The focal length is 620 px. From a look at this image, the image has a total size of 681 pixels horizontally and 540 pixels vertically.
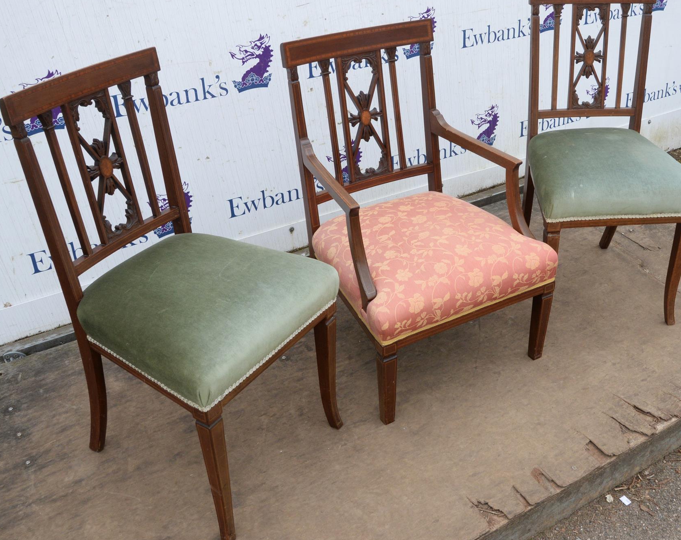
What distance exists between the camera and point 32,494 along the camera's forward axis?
5.47 feet

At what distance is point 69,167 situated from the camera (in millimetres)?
2132

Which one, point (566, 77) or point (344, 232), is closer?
point (344, 232)

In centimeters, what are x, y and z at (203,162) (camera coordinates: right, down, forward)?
(-51, -40, 231)

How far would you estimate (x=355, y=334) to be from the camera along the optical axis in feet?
7.04

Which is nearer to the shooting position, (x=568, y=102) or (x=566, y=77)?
(x=568, y=102)

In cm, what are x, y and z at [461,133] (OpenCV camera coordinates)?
(36, -41, 186)

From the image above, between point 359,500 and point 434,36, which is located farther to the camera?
point 434,36

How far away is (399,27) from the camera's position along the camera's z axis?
183cm

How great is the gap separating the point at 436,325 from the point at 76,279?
91cm

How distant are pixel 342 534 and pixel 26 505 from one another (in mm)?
829

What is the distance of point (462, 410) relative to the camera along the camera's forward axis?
1794 mm

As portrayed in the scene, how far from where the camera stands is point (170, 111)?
2.18 meters

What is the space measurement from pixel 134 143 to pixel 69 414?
2.88 ft

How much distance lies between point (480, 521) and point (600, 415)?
509 millimetres

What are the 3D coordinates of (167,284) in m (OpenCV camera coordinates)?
(-0.41, 0.03, 1.50)

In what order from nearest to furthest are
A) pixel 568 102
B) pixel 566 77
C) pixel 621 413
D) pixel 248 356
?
pixel 248 356
pixel 621 413
pixel 568 102
pixel 566 77

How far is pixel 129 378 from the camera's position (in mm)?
2048

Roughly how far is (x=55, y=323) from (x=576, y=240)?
2063mm

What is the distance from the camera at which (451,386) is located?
188 centimetres

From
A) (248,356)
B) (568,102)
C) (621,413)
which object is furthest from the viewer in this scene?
(568,102)

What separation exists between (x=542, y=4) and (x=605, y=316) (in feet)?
3.47

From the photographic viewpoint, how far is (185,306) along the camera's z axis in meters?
1.42
